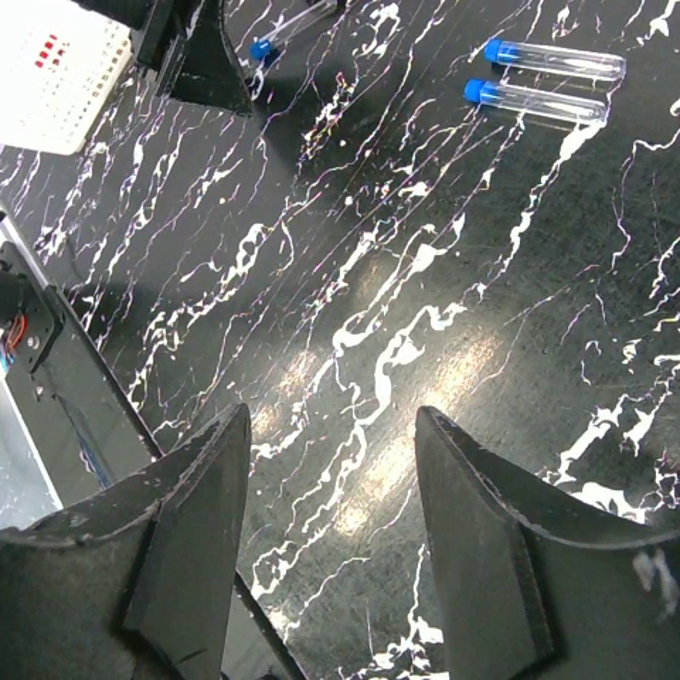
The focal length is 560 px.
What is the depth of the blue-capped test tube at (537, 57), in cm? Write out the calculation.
Physical span ≈ 8.5 cm
Edge pixels: (484, 50), (625, 69)
Span in pixels = sqrt((625 - 484)^2 + (69 - 50)^2) = 142 px
Depth = focal length * physical span / span in pixels = 560 * 8.5 / 142 = 33.5 cm
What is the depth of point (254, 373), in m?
0.421
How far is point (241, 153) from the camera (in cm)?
47.7
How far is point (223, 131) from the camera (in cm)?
49.7
